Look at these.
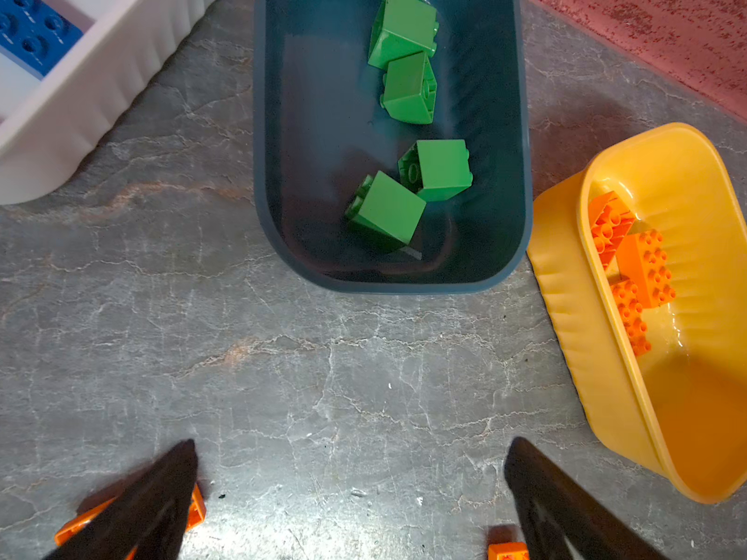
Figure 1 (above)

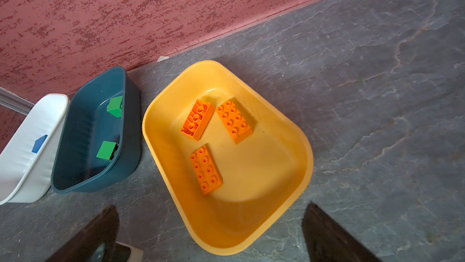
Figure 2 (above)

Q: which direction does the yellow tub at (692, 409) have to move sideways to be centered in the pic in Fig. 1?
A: Left.
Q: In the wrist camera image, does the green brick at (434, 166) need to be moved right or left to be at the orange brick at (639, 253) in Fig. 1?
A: Right.
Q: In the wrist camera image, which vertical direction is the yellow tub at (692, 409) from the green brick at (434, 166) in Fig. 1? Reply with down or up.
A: Down.
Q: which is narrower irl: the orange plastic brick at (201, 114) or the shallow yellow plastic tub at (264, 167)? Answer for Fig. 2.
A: The orange plastic brick.
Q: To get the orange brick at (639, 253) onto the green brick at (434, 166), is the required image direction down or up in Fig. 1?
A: Up.
